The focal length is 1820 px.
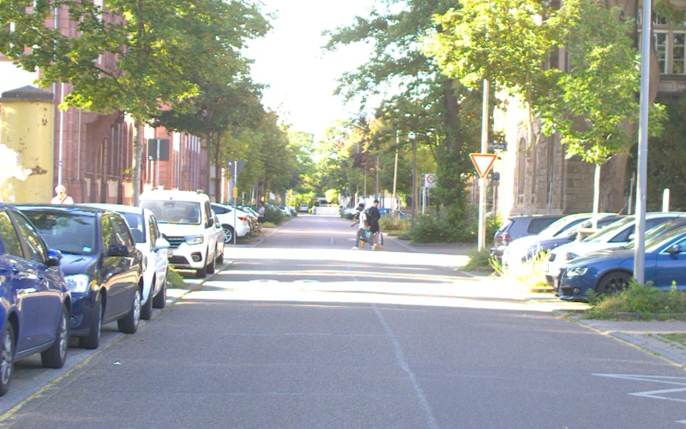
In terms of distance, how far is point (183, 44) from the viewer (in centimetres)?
3166

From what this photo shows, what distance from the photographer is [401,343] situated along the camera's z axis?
2045cm

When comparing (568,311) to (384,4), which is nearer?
(568,311)

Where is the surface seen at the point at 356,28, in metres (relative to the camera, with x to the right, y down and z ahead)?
(0.57, -7.88, 77.70)

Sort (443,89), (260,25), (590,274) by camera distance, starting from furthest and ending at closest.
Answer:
(443,89) → (260,25) → (590,274)

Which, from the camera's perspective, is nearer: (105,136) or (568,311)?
(568,311)

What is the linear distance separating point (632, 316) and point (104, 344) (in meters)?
9.88

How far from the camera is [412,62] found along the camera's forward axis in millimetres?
76291

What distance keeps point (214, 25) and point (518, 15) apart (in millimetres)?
14565

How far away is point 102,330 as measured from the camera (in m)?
18.4

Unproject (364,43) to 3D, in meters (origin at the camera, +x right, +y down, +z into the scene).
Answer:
(0.93, -7.42, 79.76)

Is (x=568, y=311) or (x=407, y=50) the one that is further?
(x=407, y=50)

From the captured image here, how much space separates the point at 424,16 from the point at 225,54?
4093 cm

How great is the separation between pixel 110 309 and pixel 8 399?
4.72 meters

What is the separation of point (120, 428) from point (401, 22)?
65.6m

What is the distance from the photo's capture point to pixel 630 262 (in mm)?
28180

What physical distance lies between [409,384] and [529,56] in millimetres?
33137

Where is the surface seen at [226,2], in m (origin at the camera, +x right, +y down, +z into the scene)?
(-2.27, -4.08, 35.25)

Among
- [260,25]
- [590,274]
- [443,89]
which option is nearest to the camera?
[590,274]

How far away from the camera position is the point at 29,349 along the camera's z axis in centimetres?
1418

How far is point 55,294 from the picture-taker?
49.6 ft

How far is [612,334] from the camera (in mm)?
23688

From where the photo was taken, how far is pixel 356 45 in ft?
257
